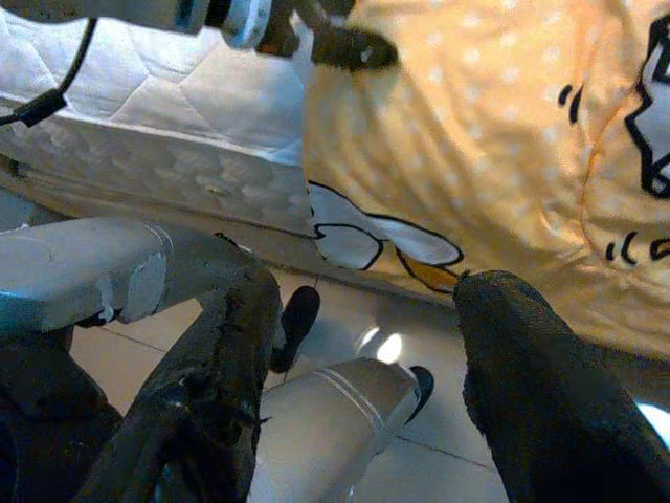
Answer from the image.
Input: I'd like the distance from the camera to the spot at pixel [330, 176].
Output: 40.9 cm
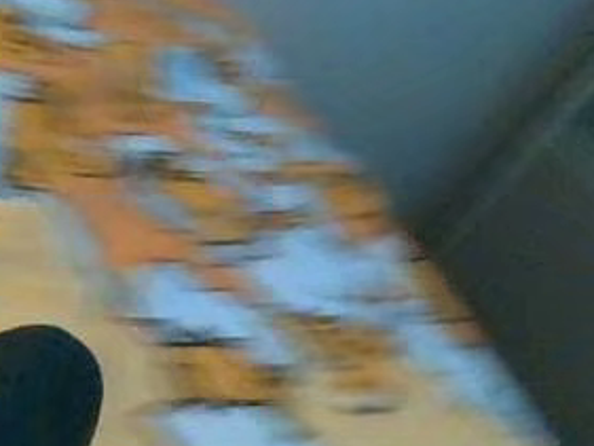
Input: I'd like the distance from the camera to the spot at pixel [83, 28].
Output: 93.4 cm
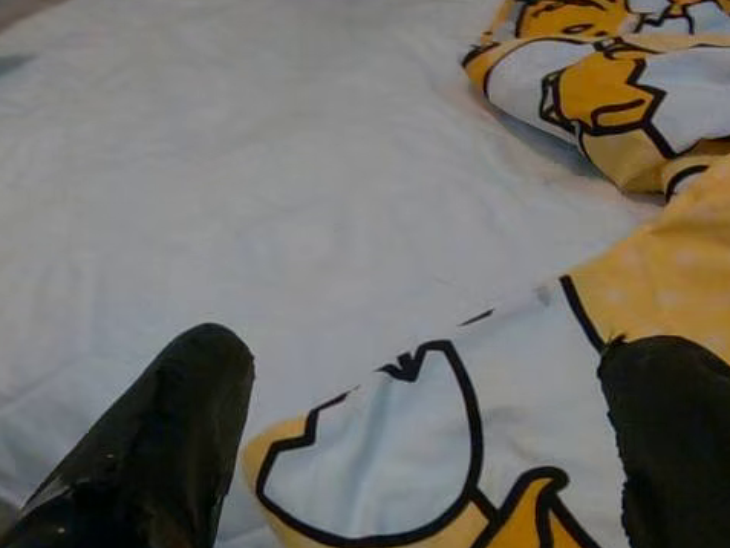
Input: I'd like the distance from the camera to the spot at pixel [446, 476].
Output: 27.4 cm
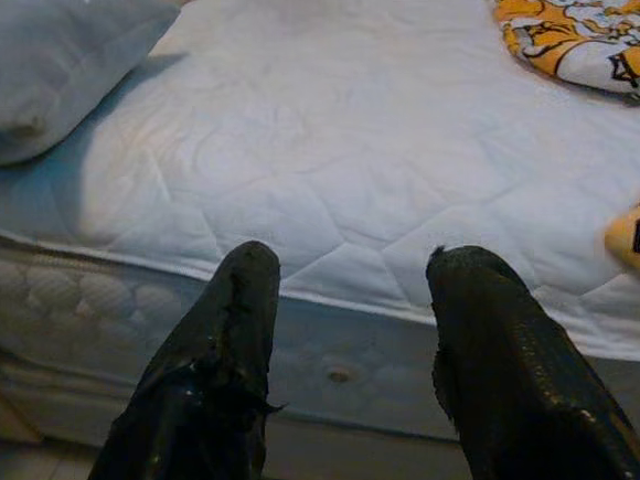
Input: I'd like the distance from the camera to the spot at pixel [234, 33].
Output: 84.8 cm
